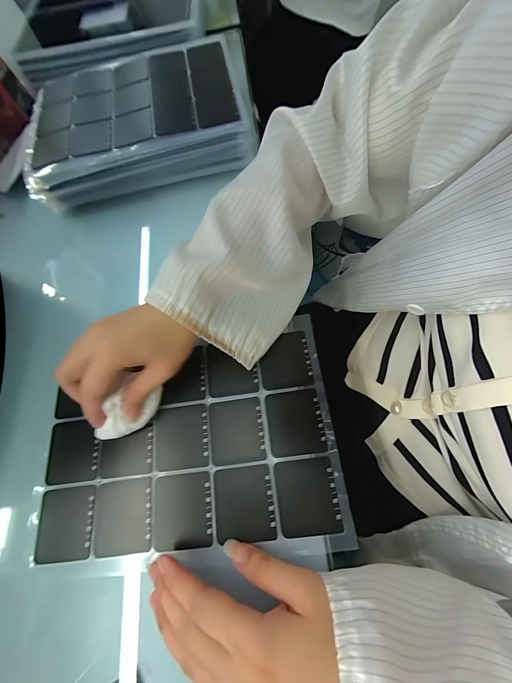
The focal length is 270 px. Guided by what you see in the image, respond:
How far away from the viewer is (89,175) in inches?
12.89

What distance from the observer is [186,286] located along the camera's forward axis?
0.680 feet

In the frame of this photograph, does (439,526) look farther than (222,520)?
Yes

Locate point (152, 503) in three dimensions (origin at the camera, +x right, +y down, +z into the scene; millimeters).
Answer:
(-90, 140, 230)

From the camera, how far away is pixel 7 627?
0.868ft

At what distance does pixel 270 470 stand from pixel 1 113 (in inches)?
25.46

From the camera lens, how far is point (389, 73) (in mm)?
193

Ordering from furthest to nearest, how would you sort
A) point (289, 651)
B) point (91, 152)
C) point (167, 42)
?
point (167, 42) > point (91, 152) > point (289, 651)

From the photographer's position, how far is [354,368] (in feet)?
1.16

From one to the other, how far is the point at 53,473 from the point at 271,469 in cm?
20.3

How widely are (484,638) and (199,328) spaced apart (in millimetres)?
282

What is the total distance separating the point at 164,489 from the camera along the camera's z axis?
234mm

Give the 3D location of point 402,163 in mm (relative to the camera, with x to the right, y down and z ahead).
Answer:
(126, -154, 229)

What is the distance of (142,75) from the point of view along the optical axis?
1.186 ft

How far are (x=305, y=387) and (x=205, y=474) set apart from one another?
0.12 meters

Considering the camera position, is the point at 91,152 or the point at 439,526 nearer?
the point at 439,526

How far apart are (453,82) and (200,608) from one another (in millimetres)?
381

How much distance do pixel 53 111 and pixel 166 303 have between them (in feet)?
1.22

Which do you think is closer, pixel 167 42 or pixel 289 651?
pixel 289 651

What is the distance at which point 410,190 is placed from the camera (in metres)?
0.24

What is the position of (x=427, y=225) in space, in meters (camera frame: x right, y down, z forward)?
(0.157, -0.107, 0.244)

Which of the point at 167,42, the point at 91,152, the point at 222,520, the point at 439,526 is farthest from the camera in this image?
the point at 167,42

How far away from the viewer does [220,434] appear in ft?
0.80
